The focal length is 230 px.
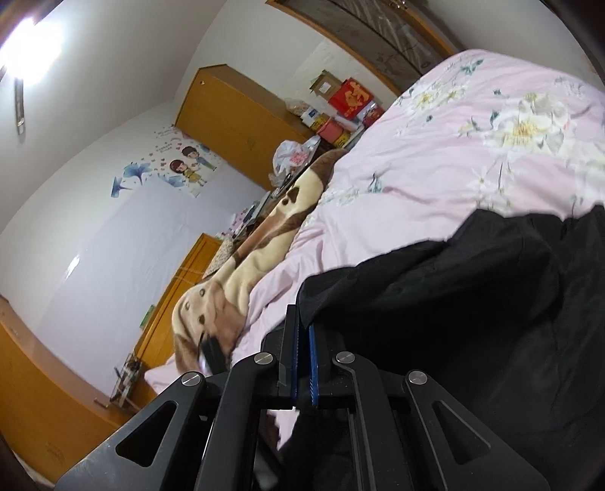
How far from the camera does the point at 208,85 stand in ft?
5.51

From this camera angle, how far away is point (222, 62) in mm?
1906

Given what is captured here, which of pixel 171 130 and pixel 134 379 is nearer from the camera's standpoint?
pixel 134 379

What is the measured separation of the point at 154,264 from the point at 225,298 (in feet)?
3.09

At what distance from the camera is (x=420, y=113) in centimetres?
58.6

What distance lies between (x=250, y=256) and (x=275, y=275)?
214 mm

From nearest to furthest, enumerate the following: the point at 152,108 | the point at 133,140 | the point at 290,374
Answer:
the point at 290,374
the point at 133,140
the point at 152,108

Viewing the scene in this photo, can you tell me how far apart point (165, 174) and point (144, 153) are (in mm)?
362

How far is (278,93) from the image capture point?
6.985 ft

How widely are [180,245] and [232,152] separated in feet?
3.95

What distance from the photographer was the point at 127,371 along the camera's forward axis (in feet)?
2.96

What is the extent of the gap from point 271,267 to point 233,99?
6.068 feet

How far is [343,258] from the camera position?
1.752ft

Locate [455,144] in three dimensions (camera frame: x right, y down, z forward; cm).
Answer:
(31.9, -22.8, 36.6)

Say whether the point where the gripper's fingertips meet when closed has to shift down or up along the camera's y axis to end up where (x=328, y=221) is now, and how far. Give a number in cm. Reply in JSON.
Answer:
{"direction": "up", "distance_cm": 13.1}

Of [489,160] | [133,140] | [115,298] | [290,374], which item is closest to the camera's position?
[290,374]

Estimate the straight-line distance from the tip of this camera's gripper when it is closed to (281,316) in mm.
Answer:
548

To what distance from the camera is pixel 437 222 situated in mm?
332

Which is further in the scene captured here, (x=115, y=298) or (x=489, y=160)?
(x=115, y=298)

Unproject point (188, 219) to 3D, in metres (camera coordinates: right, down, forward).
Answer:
(-0.935, -0.288, 1.749)

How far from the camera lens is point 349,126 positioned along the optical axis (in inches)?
82.17

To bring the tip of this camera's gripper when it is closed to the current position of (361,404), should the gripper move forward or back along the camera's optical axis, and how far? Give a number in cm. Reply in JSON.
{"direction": "back", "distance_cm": 7.3}

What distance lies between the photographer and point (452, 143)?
0.38 metres

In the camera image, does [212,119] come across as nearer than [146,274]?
No

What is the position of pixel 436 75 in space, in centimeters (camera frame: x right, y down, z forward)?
(51.7, -68.5, 57.6)

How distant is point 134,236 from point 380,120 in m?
1.72

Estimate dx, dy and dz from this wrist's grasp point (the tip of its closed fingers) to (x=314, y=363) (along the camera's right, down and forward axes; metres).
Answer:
(0.004, 0.004, -0.050)
